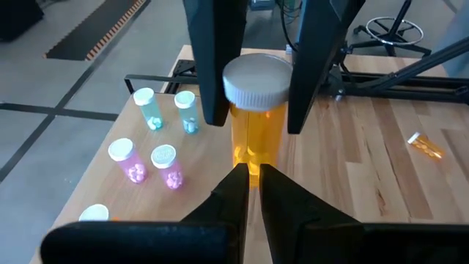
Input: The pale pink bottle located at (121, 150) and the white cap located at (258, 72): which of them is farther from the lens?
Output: pale pink bottle
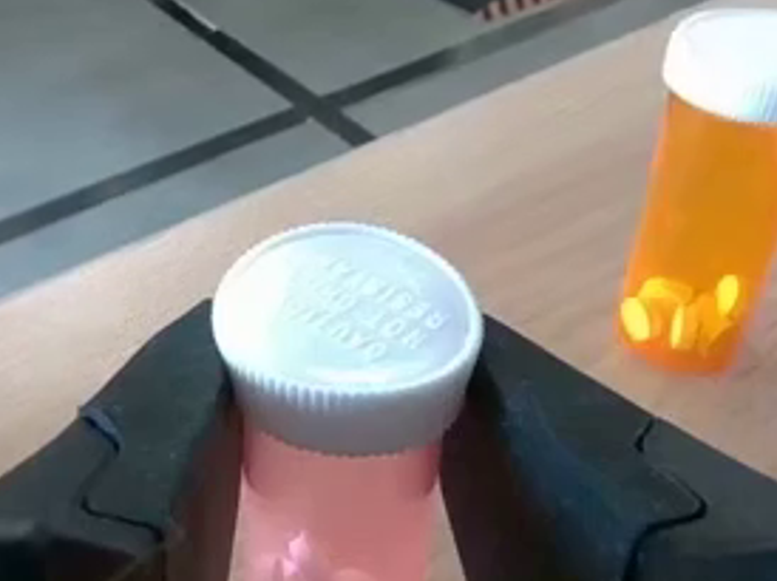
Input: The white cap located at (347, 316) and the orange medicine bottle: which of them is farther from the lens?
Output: orange medicine bottle
